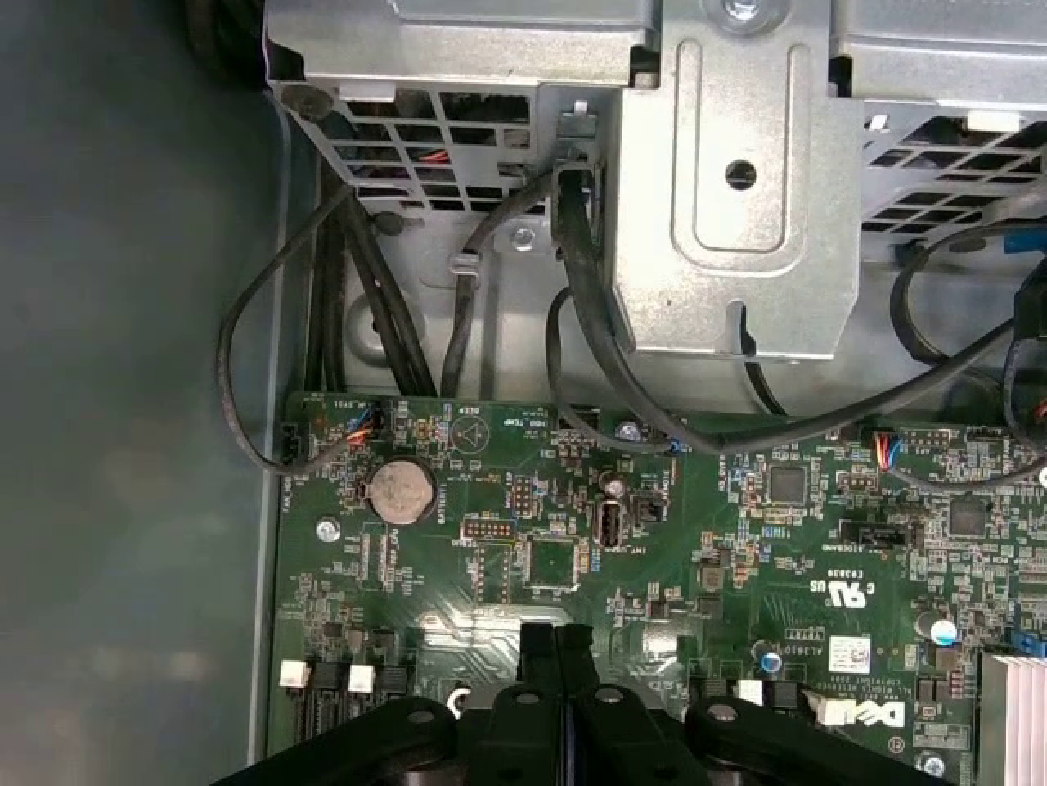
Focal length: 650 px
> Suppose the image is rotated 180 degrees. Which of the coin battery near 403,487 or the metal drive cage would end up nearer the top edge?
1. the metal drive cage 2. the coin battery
2. the coin battery
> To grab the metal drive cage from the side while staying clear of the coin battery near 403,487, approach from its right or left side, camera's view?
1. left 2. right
2. right
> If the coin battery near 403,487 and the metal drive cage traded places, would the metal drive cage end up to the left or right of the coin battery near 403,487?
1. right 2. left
2. left
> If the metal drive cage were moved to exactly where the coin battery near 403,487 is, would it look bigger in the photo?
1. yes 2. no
2. no
